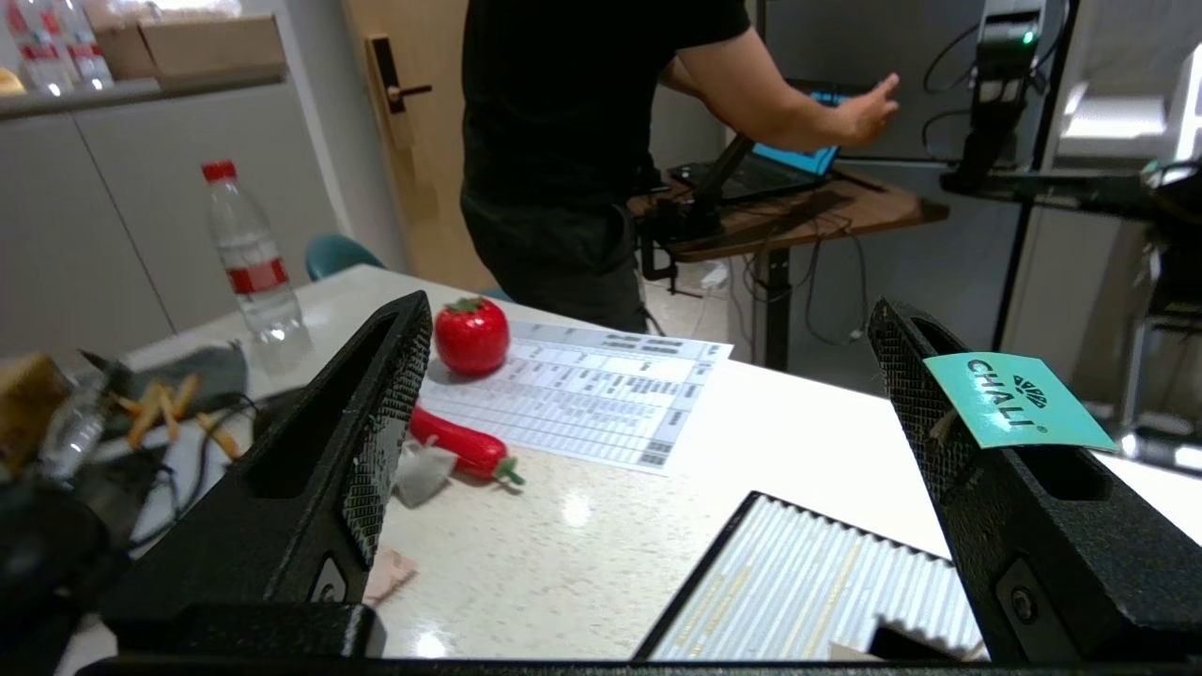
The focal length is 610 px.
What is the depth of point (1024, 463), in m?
0.083
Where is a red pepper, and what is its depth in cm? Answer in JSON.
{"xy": [485, 461], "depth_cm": 45.9}
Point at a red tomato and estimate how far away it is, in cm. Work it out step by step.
Pixel: (470, 325)
Endpoints: (472, 299), (472, 376)
Size in the image = 376 − 299 = 77 px
Physical size ≈ 7.7 cm
Distance from the camera = focal length × physical size / size in the image = 610 × 7.7 / 77 = 61.0 cm
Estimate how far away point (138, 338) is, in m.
1.612
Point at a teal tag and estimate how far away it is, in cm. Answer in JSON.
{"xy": [1016, 405], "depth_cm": 9.2}
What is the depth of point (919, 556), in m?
0.368
